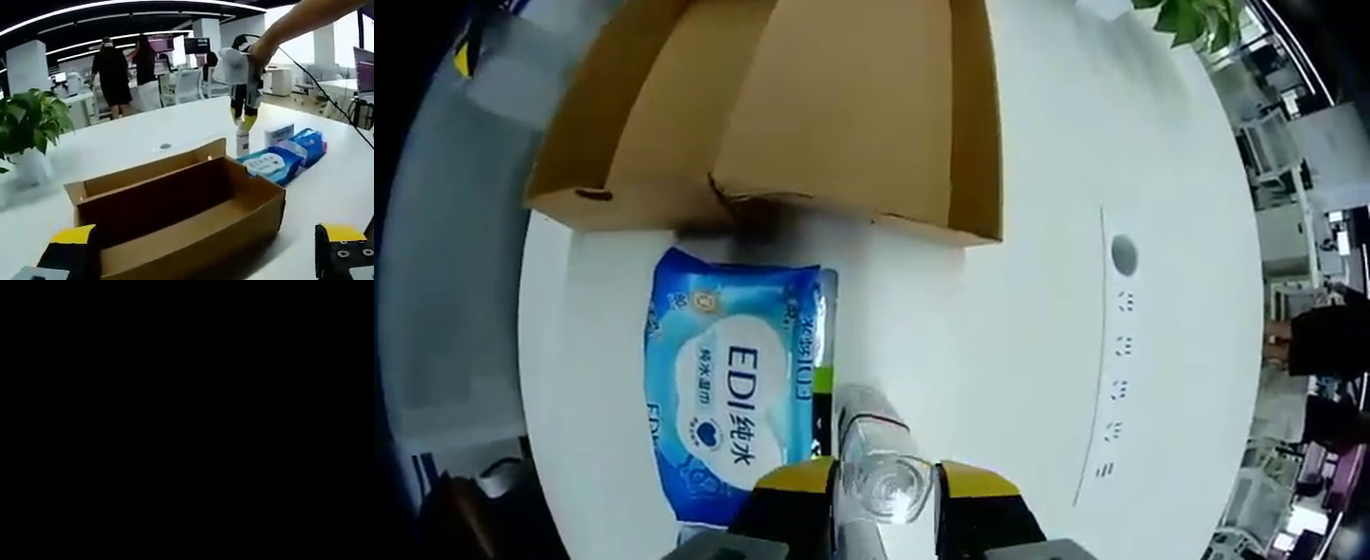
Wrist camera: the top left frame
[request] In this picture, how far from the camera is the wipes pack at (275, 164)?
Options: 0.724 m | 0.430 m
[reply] 0.430 m
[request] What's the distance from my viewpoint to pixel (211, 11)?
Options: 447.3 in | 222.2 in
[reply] 222.2 in
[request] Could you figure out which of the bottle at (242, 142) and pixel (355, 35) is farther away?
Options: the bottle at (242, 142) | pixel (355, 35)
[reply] pixel (355, 35)
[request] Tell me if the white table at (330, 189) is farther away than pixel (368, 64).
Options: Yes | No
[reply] No
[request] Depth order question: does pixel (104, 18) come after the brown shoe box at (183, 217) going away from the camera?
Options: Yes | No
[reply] Yes
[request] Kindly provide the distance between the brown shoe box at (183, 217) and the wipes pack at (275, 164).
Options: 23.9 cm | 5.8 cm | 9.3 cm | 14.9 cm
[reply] 23.9 cm
